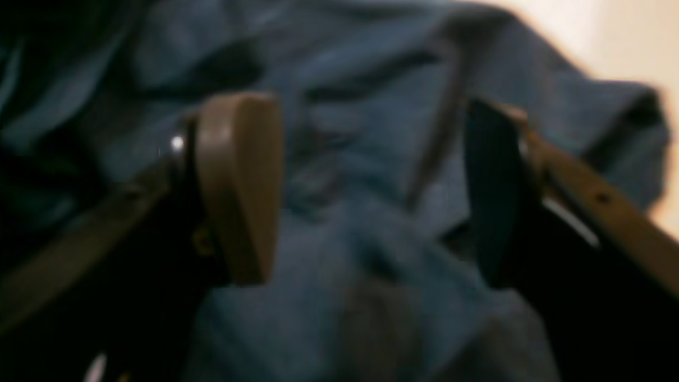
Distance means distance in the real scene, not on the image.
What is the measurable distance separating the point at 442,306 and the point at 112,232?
0.132 meters

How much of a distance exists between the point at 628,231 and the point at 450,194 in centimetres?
11.8

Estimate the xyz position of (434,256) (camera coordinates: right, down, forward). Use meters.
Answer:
(0.038, 0.026, 0.176)

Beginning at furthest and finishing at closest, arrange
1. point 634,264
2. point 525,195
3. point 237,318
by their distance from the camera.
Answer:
point 237,318 → point 525,195 → point 634,264

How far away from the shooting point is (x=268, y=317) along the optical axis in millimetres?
171

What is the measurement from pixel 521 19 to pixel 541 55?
0.019 metres

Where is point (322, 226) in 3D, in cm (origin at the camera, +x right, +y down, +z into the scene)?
(-0.6, 1.4, 18.2)

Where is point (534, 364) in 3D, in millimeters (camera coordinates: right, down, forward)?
(75, 66, 172)

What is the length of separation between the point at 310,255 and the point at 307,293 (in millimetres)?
14

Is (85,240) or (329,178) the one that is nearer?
(85,240)

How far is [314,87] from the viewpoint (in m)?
0.183

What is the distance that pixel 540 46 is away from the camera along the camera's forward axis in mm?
188

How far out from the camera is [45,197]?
0.170m

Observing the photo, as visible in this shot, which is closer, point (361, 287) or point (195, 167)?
point (195, 167)

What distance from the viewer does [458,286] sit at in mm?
175

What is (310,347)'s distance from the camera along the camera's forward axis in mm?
167

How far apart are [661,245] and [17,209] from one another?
192 millimetres

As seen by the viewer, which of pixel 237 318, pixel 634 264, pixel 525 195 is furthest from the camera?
pixel 237 318

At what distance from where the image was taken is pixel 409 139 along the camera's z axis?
179 millimetres

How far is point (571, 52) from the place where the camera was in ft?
0.636

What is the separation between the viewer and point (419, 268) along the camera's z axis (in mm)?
176

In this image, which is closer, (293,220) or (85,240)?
(85,240)

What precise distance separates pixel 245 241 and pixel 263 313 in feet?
0.290
